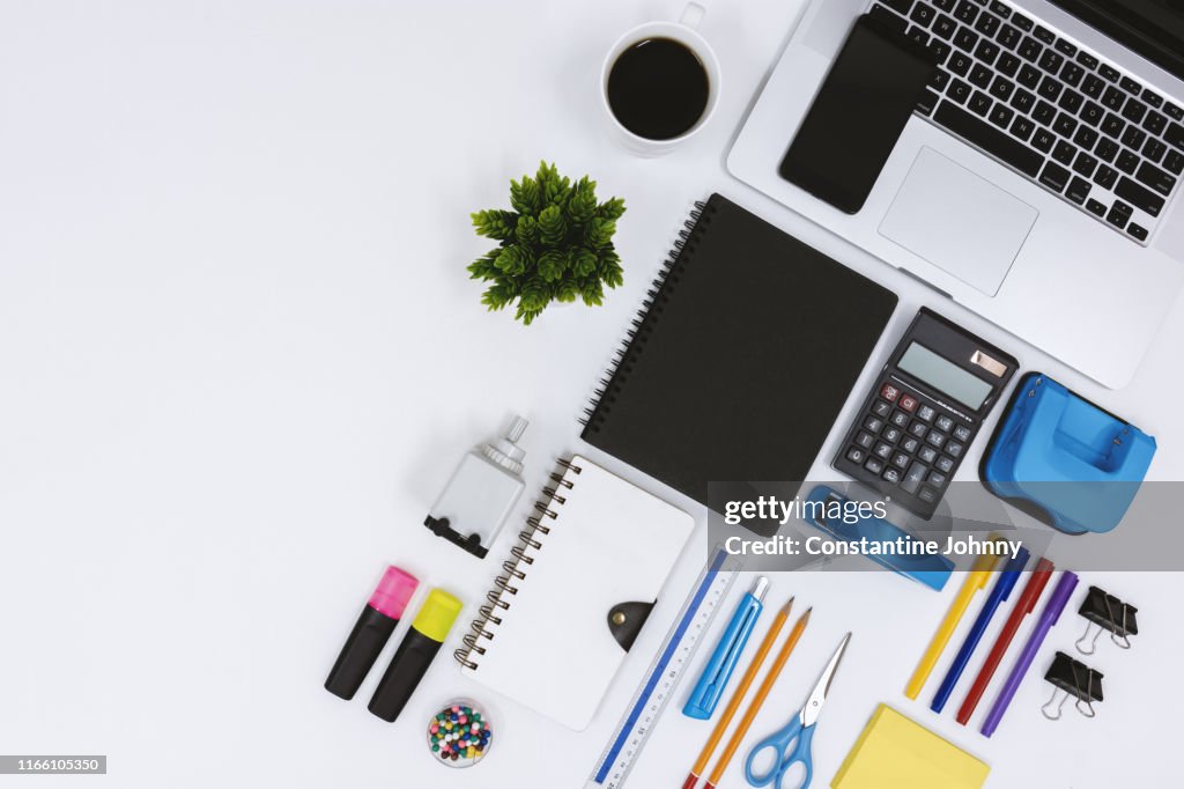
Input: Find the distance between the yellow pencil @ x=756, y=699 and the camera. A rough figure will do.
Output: 30 inches.
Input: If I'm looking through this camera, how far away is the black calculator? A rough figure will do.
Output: 29 inches.
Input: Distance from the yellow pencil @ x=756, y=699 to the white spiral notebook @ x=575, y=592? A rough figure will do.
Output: 7 inches.
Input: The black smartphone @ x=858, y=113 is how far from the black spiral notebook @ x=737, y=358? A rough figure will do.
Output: 8 inches.
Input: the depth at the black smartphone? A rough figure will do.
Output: 28 inches.
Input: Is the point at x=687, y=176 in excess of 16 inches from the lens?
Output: Yes.
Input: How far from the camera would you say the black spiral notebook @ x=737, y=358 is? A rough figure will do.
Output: 29 inches.
